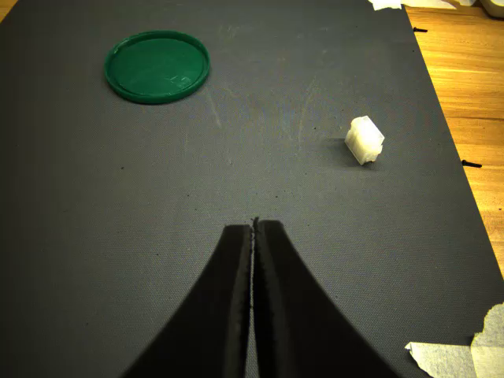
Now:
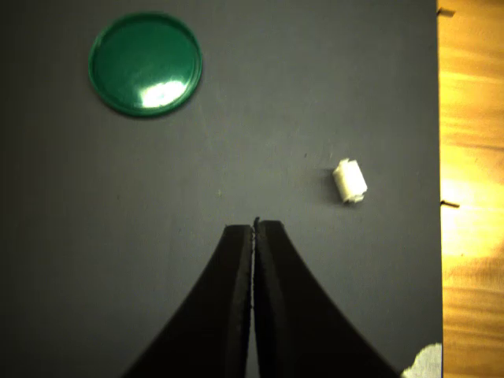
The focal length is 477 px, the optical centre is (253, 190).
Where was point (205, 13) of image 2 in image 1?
[212, 34]
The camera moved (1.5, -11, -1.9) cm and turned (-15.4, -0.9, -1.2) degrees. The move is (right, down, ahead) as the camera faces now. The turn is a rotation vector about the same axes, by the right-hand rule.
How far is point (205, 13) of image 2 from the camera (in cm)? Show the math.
Match in image 1: (212, 34)
Lens distortion: small
With the camera's turn undone = (212, 34) rotated by (15.4, 0.9, 1.2) degrees = (220, -126)
Disparity in y = -126 - 13 = -139 px
Pixels from centre = -126 - 190 = -316 px
Depth = (focal length * move down - pixels from centre * move ahead) / disparity = (477 * (-11) - (-316) * (-1.9)) / (-139) = (-5247 - 600.4) / (-139) = -5847.4 / (-139) = 42.1 cm
